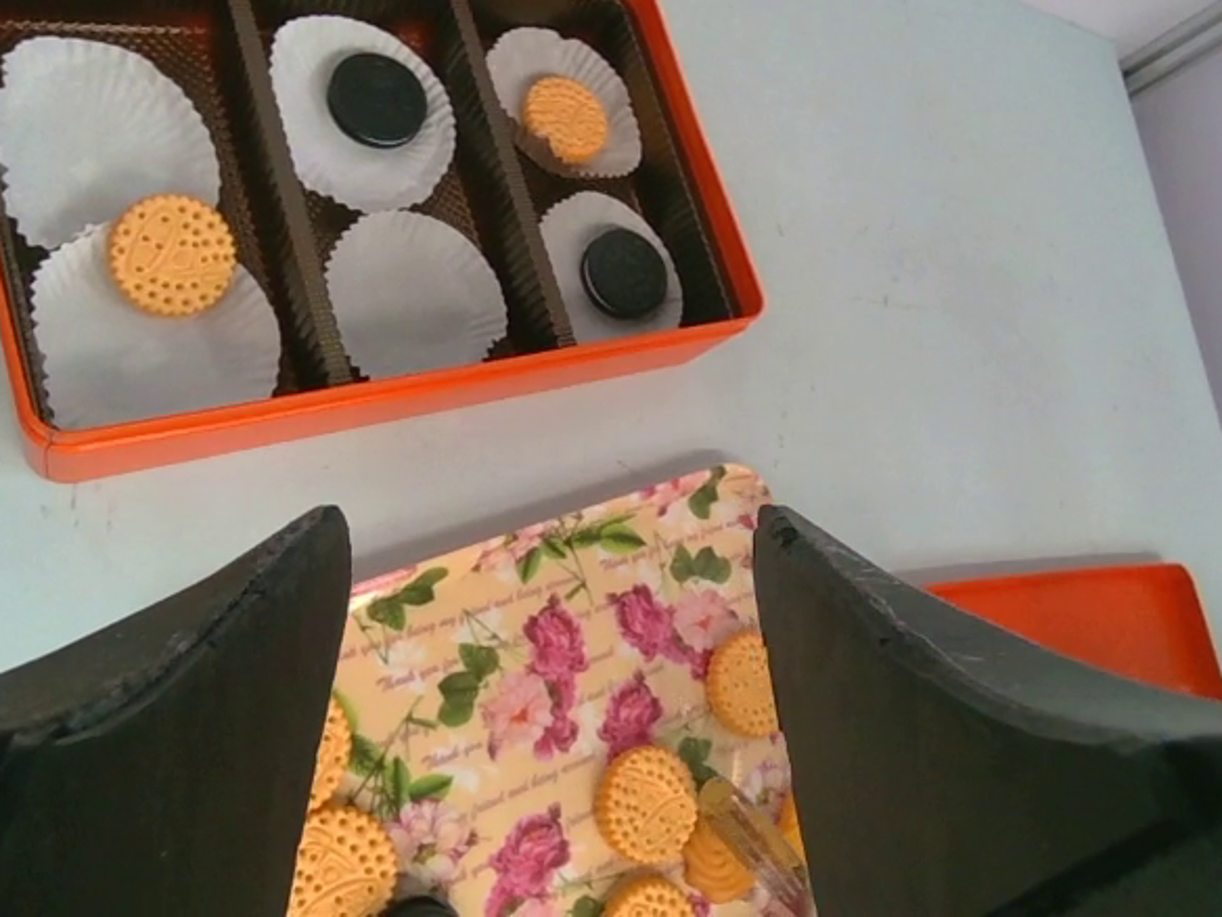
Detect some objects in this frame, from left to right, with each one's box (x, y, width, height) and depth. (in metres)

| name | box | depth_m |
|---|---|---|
| white paper baking cup | [33, 224, 247, 205] | 0.339 |
| round yellow biscuit | [107, 195, 129, 121] | 0.347 |
| white paper baking cup | [270, 17, 186, 194] | 0.405 |
| white paper baking cup | [326, 211, 180, 168] | 0.403 |
| black round cookie | [326, 52, 101, 97] | 0.417 |
| floral tray | [335, 465, 454, 452] | 0.377 |
| white paper baking cup | [488, 27, 154, 151] | 0.463 |
| round yellow biscuit | [521, 75, 88, 90] | 0.467 |
| white paper baking cup | [540, 191, 142, 152] | 0.448 |
| black round cookie | [580, 228, 90, 92] | 0.458 |
| round yellow biscuit | [594, 745, 105, 120] | 0.383 |
| round yellow biscuit | [682, 821, 73, 83] | 0.392 |

